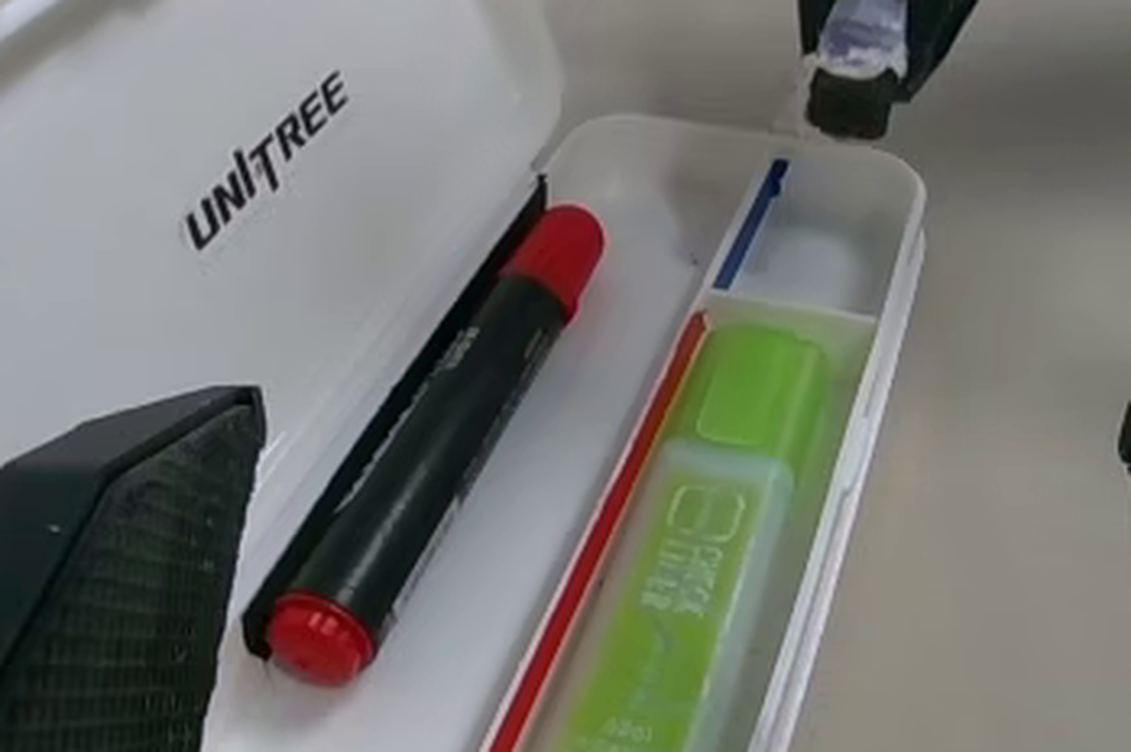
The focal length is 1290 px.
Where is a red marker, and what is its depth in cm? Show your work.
Pixel: (426, 439)
Endpoints: (400, 418), (482, 466)
Apparent size = √((482 − 400)² + (466 − 418)²) = 95 px
Physical size ≈ 1.7 cm
Depth = focal length × physical size ÷ apparent size = 1290 × 1.7 ÷ 95 = 23.1 cm
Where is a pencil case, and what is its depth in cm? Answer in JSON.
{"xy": [63, 228], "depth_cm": 17.6}
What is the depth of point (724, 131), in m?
0.310
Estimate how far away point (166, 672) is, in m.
0.082
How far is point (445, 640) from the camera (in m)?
0.213
